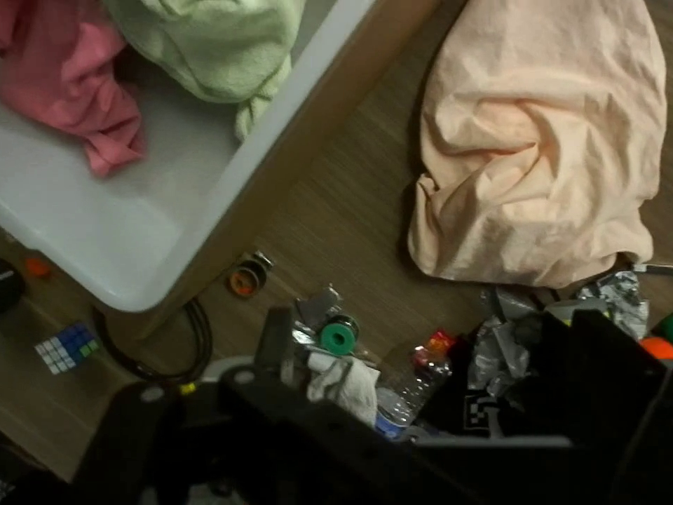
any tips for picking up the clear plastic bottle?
grip it gently so it doesn't crush
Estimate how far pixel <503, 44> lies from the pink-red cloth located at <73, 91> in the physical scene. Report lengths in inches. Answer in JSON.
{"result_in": 16.9}
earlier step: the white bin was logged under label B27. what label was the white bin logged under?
the white bin was logged under label B27.
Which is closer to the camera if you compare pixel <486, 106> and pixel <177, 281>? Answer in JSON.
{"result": "pixel <177, 281>"}
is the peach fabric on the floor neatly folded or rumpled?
it's rumpled, with lots of creases and folds.
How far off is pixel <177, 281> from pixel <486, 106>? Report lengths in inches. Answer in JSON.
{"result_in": 15.7}
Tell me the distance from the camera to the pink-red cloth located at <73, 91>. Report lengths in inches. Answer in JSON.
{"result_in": 14.6}
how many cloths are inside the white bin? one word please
two
